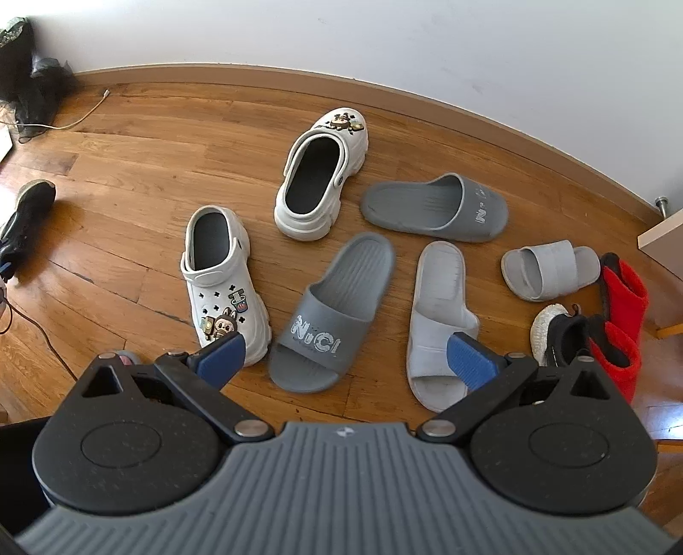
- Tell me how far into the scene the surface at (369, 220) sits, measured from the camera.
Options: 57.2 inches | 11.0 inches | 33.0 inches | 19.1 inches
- 19.1 inches
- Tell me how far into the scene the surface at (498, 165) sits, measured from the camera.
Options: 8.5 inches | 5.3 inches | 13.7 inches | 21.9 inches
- 21.9 inches
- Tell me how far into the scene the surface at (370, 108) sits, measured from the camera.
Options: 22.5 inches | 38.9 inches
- 22.5 inches
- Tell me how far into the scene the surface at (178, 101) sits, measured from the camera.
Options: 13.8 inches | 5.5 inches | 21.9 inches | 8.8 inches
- 21.9 inches
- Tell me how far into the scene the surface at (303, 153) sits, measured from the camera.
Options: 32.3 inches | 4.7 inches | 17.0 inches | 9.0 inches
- 17.0 inches
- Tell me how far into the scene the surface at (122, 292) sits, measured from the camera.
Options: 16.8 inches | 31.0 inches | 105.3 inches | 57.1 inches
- 16.8 inches
